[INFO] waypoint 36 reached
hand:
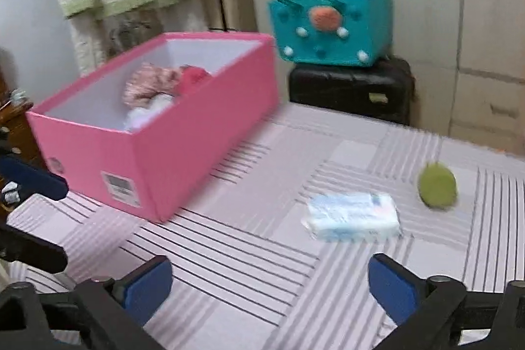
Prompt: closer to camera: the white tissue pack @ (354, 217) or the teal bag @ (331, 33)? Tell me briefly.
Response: The white tissue pack is the nearer one.

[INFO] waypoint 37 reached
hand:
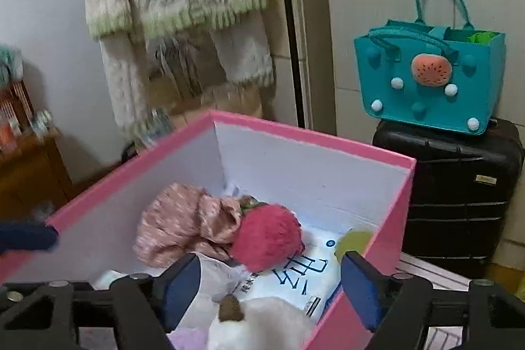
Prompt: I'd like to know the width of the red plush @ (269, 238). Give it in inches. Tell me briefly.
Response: 2.3 inches or so.

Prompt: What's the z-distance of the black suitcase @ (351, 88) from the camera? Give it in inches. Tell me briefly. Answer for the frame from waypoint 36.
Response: 38.2 inches, roughly.

